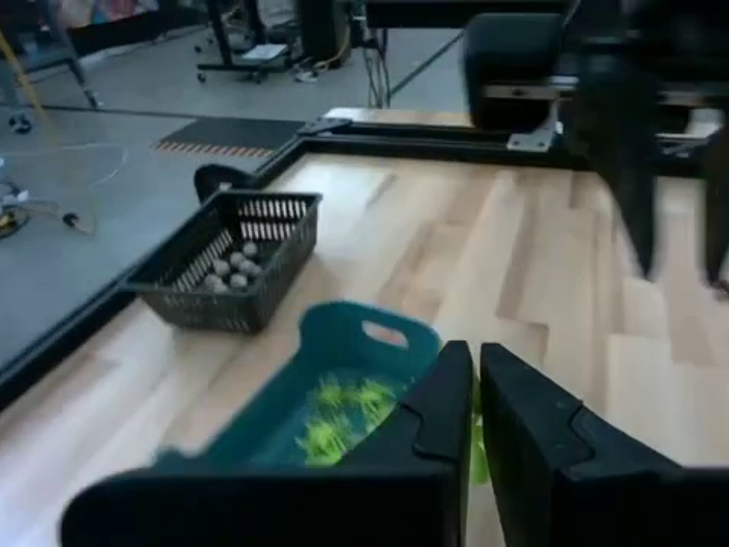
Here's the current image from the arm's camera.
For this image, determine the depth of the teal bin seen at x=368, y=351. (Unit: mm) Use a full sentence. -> The teal bin seen at x=368, y=351 has a depth from the camera of 335 mm.
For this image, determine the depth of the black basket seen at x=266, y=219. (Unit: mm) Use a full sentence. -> The black basket seen at x=266, y=219 has a depth from the camera of 484 mm.
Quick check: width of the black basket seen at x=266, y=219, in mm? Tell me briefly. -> The black basket seen at x=266, y=219 is roughly 162 mm across.
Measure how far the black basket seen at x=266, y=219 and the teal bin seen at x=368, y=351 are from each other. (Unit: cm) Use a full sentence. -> Going straight from the black basket seen at x=266, y=219 to the teal bin seen at x=368, y=351 covers 21.9 cm.
